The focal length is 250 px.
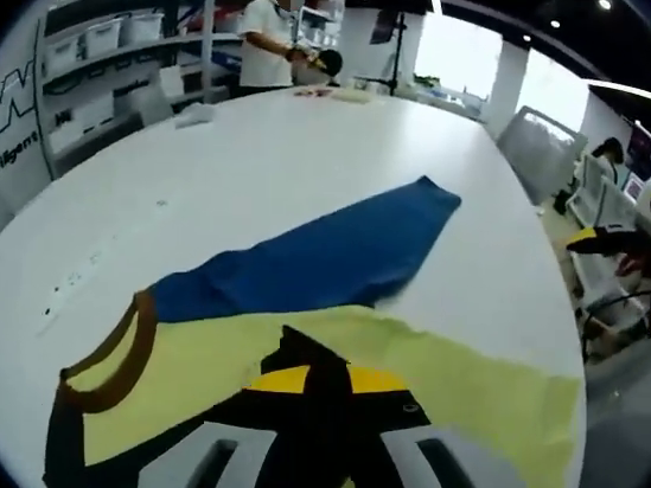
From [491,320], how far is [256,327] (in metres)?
0.217

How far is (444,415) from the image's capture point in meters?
0.132

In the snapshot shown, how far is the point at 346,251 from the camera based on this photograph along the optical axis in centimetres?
25.3

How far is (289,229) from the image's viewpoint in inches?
11.03

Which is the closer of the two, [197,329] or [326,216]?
[197,329]

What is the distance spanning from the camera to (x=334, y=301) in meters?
0.200

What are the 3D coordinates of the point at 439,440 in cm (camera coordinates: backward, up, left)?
(-4.4, -4.9, -2.8)

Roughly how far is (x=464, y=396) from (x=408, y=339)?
67mm

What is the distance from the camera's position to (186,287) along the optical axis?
19.8 cm

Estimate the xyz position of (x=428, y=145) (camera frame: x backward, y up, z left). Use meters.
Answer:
(-0.606, 0.271, -0.277)

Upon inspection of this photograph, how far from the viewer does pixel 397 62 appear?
1.535 metres

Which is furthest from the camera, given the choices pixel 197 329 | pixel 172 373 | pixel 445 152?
pixel 445 152

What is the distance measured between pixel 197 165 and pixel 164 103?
1.732m

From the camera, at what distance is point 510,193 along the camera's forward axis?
45.0cm

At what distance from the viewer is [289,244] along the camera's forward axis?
0.833ft

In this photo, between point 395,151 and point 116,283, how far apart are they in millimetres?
554

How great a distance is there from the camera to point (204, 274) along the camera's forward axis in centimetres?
21.1

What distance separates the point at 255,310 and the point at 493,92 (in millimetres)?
5817

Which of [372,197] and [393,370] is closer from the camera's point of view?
[393,370]

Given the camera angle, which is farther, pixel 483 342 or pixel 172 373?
pixel 483 342

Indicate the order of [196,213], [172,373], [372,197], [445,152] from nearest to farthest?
[172,373] < [196,213] < [372,197] < [445,152]

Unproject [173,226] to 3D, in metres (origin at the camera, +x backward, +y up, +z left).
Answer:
(-0.269, 0.022, 0.186)

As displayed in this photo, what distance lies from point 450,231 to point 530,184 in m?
0.717
